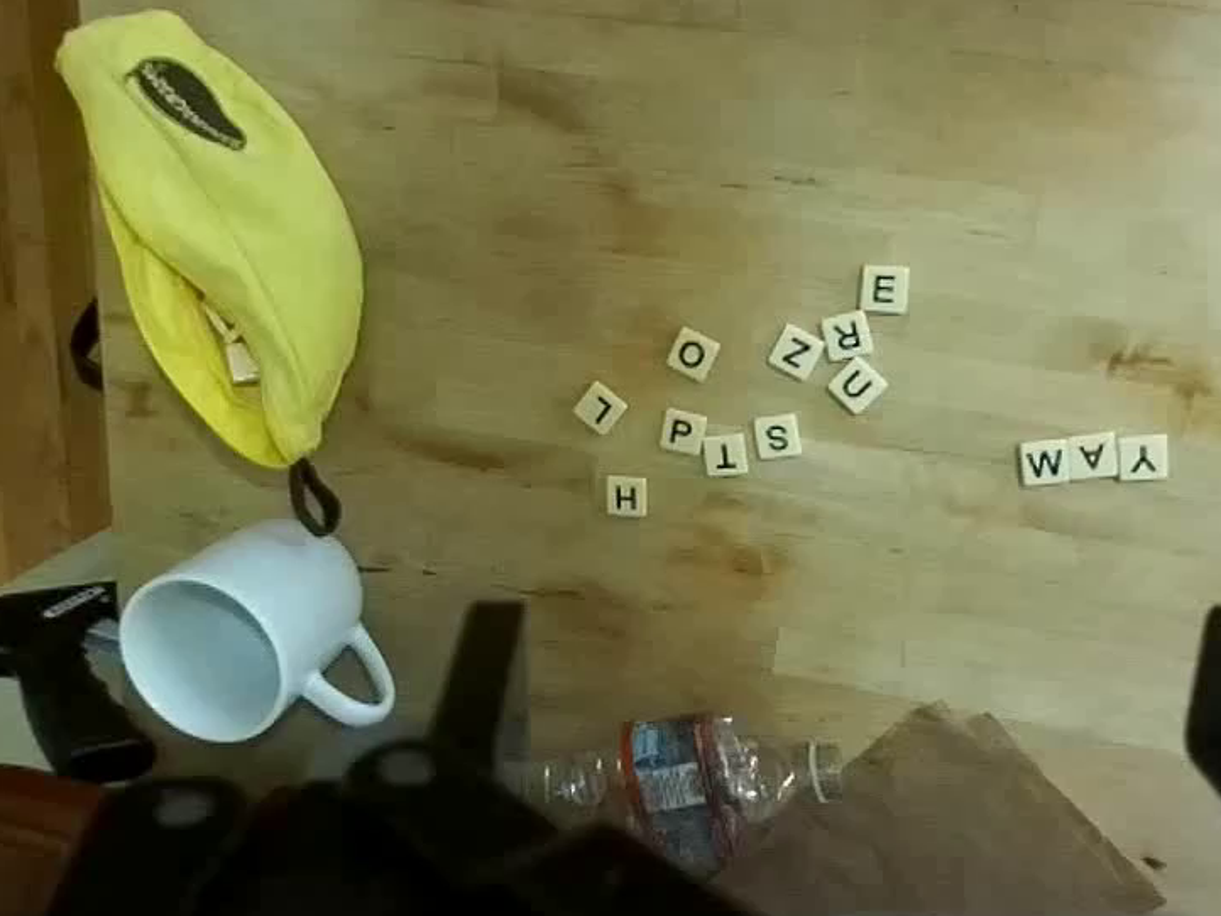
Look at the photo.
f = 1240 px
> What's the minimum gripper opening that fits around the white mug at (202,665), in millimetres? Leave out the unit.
110
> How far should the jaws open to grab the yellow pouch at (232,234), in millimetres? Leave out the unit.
102
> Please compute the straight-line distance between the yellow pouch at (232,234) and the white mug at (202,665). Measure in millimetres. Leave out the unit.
199
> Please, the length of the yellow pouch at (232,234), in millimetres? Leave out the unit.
205
